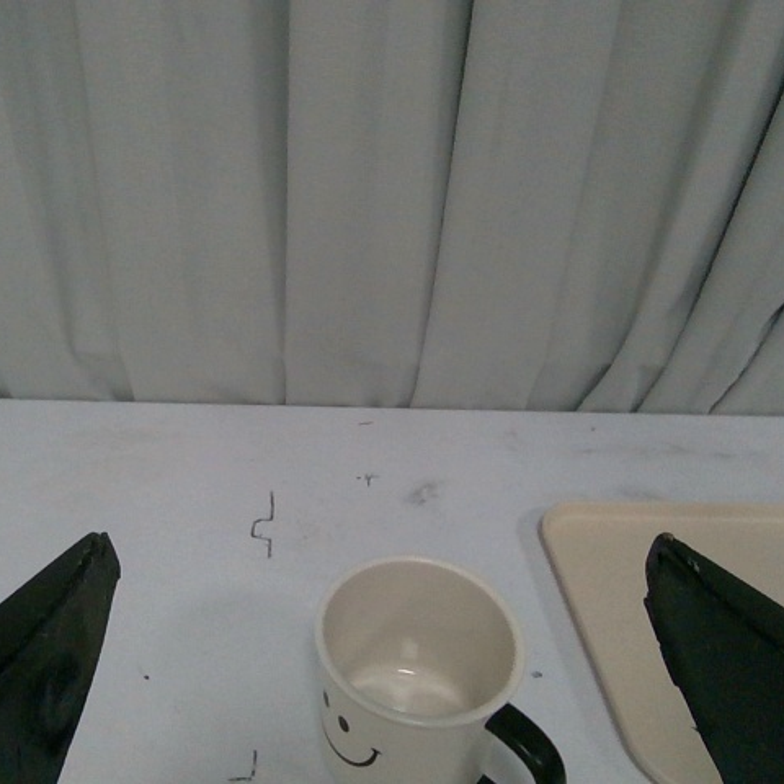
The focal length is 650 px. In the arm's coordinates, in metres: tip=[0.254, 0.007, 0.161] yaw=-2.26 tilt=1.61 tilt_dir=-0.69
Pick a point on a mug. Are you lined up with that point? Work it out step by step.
Mug: pixel (415, 675)
Where the gripper would land if it went straight down: below the image
Gap right in the image ≈ 0.063 m
Gap up in the image ≈ 0.180 m
Image right, in the arm's axes = (cos(yaw), sin(yaw)) = (cos(-2.26), sin(-2.26)) = (-0.636, -0.772)
Image up, in the arm's axes = (-sin(yaw), cos(yaw)) = (0.772, -0.636)
Move = gap right × image right + gap up × image up = 0.063 × (-0.636, -0.772) + 0.180 × (0.772, -0.636) = (0.099, -0.163) m
Goal = tip + move = (0.254, 0.007) + (0.099, -0.163) = (0.353, -0.156) m
Length of the move = √(0.099² + (-0.163)²) = 0.191 m
Lined up (within 0.02 m)? 0.191 ≥ 0.02, so no
